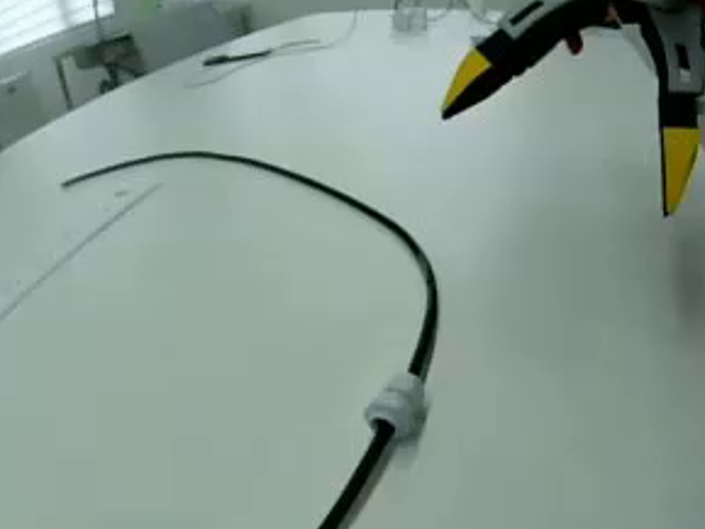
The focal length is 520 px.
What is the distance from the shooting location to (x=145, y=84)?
1.175 metres

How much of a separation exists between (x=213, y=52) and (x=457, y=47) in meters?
0.760

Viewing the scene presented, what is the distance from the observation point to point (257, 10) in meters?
2.548

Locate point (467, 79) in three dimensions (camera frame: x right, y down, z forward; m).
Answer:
(0.072, -0.122, 0.315)

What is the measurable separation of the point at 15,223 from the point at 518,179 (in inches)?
23.25

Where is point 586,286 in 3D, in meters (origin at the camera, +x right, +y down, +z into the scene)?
(0.161, 0.012, 0.331)

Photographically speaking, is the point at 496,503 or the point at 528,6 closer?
the point at 496,503

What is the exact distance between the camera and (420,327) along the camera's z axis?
31.4cm

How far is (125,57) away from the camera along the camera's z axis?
278.1cm

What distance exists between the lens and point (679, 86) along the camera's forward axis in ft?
0.805

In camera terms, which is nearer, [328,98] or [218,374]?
[218,374]

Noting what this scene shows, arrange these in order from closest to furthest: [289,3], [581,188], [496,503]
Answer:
[496,503] < [581,188] < [289,3]

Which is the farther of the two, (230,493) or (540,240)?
(540,240)

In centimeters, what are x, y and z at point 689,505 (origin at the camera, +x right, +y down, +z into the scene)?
(15.9, 11.0, 18.5)

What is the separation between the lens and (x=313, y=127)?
663 millimetres

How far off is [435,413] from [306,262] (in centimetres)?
17.3

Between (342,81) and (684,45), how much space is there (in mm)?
695

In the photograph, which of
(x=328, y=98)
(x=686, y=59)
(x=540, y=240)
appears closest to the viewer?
(x=686, y=59)

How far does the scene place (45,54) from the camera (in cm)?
318.9

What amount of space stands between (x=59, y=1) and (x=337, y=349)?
387.2cm

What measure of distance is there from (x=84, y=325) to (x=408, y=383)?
25.4 centimetres

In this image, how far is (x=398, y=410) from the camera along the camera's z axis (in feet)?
0.804

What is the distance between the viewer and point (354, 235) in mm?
414
